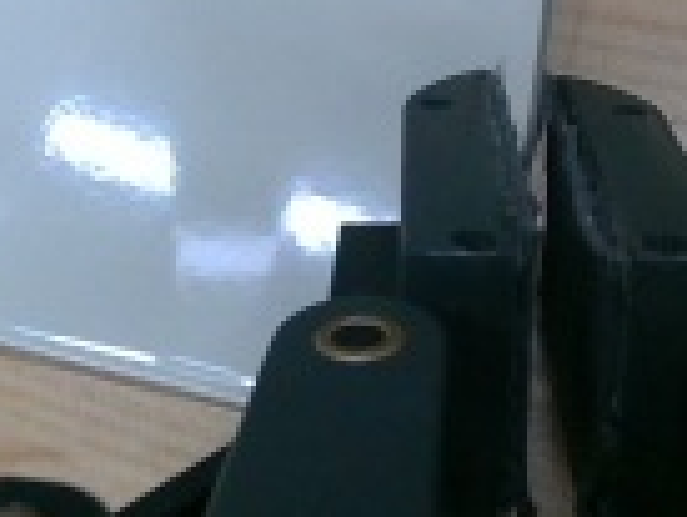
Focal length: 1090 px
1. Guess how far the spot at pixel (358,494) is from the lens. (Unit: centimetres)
Roughly 6.0 centimetres
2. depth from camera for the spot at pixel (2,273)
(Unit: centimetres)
Roughly 12.4 centimetres
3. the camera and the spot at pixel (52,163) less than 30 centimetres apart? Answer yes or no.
Yes
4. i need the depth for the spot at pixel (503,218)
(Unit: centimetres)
Roughly 8.1 centimetres
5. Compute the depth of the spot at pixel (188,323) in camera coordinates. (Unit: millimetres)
Roughly 102 millimetres
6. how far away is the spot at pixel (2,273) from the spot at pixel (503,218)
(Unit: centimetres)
Roughly 6.5 centimetres
